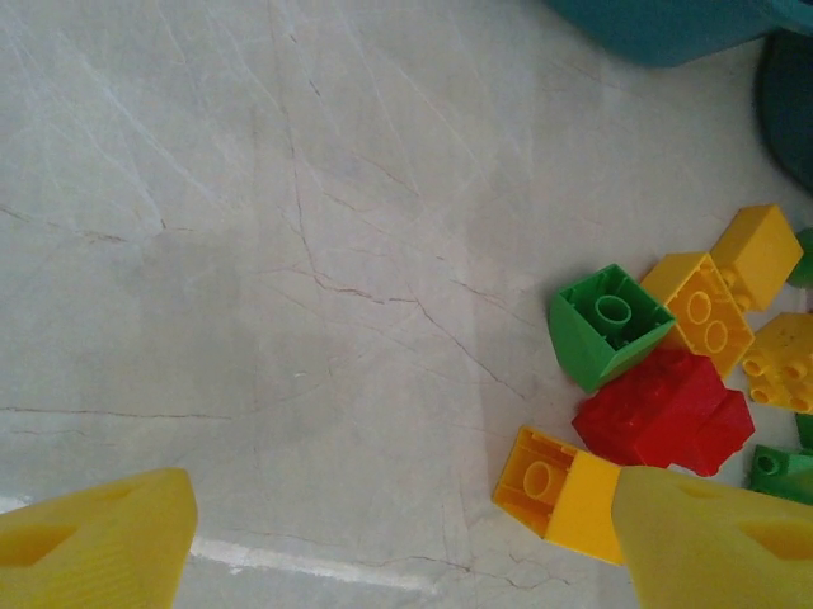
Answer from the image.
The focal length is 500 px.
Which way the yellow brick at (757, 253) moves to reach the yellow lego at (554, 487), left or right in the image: left.
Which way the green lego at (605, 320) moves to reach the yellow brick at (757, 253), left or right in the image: right.
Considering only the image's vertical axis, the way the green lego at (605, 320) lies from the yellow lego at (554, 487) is up.
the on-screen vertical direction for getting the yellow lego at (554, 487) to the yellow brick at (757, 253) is up
